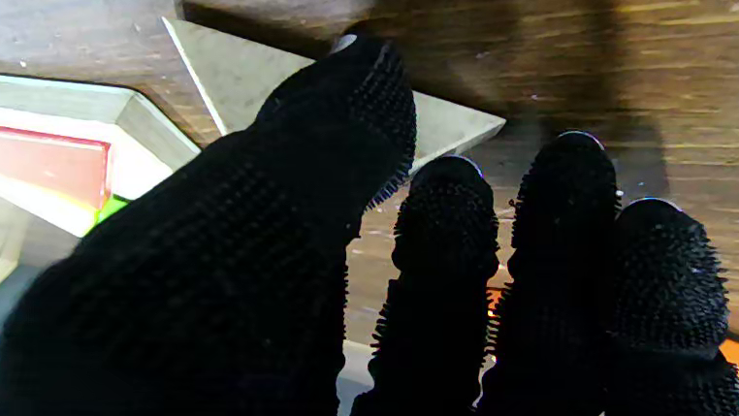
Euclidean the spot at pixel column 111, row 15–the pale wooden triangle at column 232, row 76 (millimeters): 30
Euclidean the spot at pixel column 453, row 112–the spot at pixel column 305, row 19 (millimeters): 34
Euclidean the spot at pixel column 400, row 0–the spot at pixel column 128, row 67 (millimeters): 84
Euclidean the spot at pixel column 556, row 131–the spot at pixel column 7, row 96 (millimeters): 151
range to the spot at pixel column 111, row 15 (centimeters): 12
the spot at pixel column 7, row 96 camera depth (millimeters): 155
